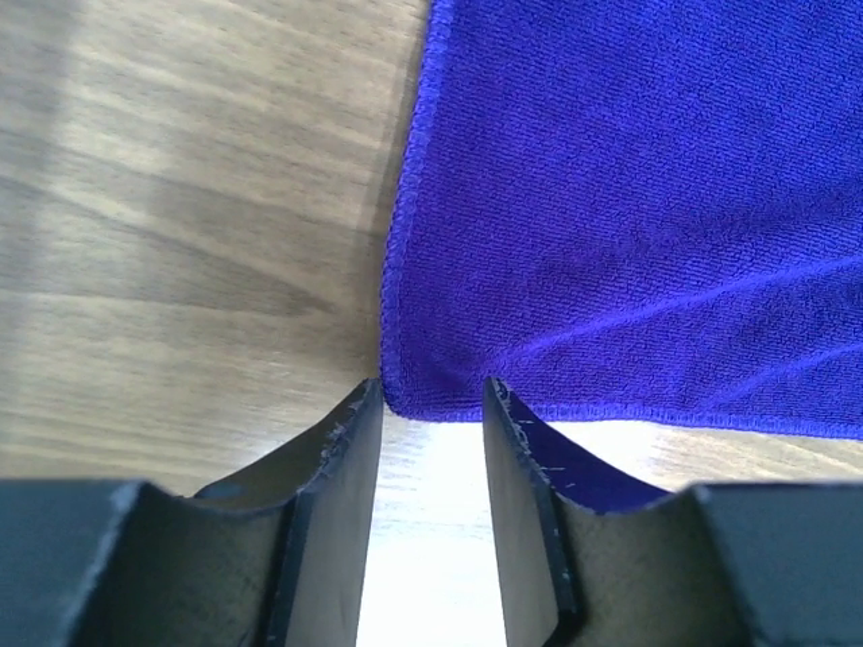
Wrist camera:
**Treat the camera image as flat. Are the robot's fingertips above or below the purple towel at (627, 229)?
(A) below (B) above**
A

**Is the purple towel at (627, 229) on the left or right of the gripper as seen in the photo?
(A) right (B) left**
A

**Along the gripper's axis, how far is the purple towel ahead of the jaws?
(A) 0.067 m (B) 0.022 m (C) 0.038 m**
C

